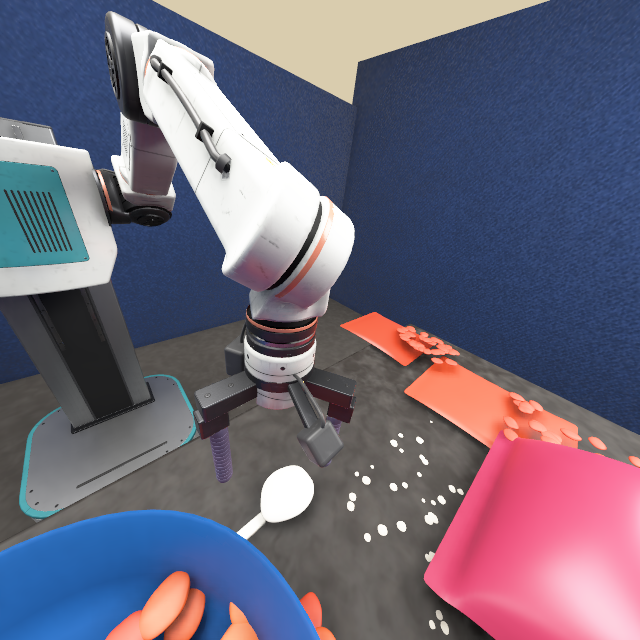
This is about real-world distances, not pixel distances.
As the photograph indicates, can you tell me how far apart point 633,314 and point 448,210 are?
1179 mm

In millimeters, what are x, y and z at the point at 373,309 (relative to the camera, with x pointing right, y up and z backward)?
(576, 113, -2479)

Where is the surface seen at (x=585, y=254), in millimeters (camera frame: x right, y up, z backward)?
(1499, 370, -1300)

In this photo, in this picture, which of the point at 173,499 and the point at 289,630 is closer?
the point at 289,630

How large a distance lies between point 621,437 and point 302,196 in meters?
0.962

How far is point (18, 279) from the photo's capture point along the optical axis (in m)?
0.495

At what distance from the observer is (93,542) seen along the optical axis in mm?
234

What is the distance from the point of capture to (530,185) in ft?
4.560

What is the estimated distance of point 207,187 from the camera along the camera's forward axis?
17.7cm

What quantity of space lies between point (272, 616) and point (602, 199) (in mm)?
2040

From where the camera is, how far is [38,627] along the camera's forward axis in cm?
22.3

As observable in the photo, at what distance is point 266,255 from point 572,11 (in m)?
2.199

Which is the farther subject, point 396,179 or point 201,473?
point 396,179

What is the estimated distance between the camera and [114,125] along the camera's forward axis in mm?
1174

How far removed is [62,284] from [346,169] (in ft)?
7.818

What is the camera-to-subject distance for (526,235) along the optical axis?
145.8 cm

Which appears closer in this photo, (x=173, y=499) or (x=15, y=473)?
(x=173, y=499)

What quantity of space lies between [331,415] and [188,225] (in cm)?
179.0

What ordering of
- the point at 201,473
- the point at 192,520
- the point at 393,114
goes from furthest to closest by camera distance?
the point at 393,114 → the point at 201,473 → the point at 192,520

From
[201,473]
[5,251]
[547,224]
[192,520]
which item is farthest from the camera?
[547,224]

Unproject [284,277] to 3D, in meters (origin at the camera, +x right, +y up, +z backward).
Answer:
(-0.024, 0.028, -0.153)

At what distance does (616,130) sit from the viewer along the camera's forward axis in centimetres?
112.9

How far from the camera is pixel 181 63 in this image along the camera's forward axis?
0.213 metres
